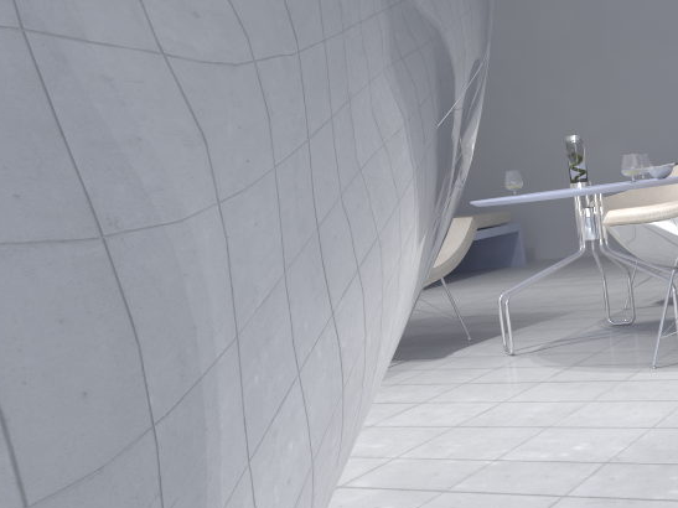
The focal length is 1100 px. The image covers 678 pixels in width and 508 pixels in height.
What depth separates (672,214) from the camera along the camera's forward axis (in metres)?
2.89

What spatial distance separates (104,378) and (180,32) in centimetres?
9

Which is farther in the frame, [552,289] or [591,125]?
[591,125]

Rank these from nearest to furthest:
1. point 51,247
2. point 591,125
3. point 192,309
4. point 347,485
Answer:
point 51,247 < point 192,309 < point 347,485 < point 591,125

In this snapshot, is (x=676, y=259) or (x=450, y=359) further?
(x=450, y=359)

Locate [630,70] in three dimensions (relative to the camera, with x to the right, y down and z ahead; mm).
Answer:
(2021, -1276, 7516)

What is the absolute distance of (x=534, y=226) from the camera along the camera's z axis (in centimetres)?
804

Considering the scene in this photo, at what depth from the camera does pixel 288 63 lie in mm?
272

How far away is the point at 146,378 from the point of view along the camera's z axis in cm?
28

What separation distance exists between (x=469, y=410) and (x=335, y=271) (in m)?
2.60

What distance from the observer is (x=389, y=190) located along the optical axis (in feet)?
1.21

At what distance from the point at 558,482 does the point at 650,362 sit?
1.26 meters

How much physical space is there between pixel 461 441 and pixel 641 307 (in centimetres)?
222

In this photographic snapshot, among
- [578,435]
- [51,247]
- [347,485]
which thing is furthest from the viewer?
[578,435]

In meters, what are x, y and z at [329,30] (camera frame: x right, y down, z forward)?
(0.00, -0.06, 0.28)

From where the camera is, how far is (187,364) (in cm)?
29

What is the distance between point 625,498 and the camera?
1.95 metres

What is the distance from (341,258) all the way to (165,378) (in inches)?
3.4

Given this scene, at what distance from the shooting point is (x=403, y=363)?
12.7ft

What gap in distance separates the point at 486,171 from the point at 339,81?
8008 mm

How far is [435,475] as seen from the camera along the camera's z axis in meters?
2.29

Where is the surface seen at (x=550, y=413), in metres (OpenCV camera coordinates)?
(0.53, 0.40, 2.73)

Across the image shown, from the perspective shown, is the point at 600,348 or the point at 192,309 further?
the point at 600,348
